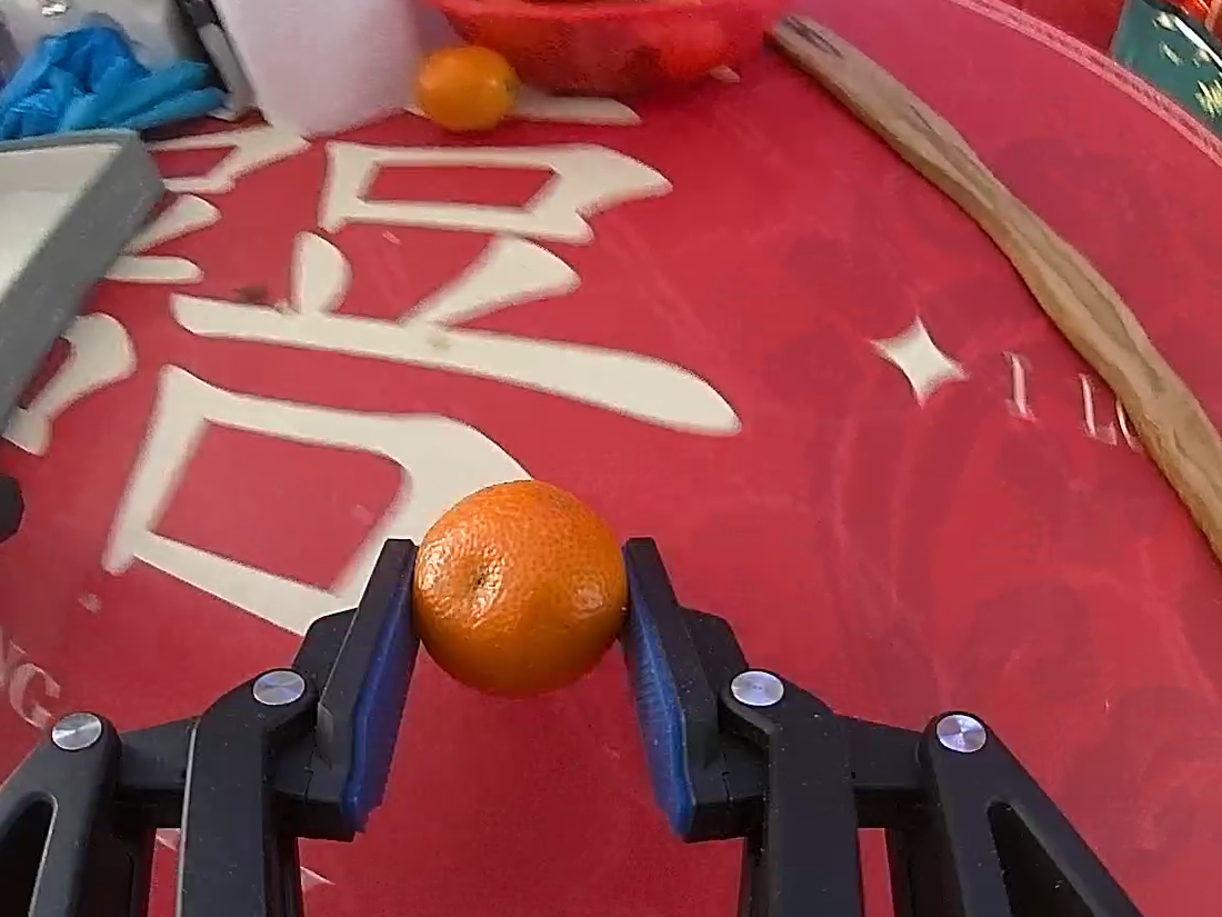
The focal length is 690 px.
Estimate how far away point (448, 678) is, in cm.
13.8
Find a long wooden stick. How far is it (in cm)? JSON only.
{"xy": [1083, 307], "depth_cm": 15.3}
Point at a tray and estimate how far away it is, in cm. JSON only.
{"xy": [22, 221], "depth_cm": 27.8}
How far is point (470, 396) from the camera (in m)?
0.179
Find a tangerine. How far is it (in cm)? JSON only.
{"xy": [516, 572], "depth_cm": 9.8}
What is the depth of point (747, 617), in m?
0.135
